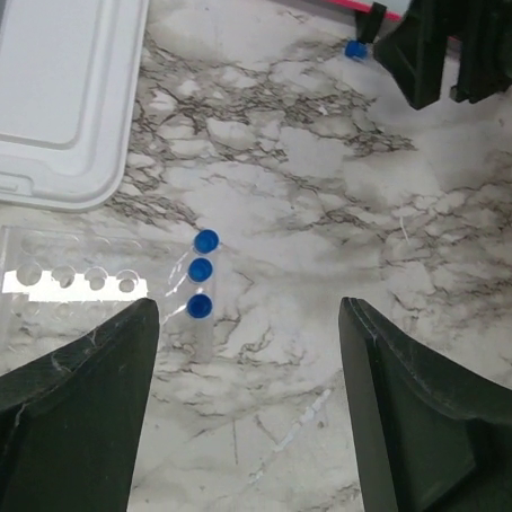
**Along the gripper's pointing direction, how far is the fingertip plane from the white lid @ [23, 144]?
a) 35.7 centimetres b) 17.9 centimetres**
b) 17.9 centimetres

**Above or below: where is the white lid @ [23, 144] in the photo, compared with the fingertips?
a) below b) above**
b) above

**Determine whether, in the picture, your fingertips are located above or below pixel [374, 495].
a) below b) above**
b) above

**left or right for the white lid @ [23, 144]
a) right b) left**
b) left

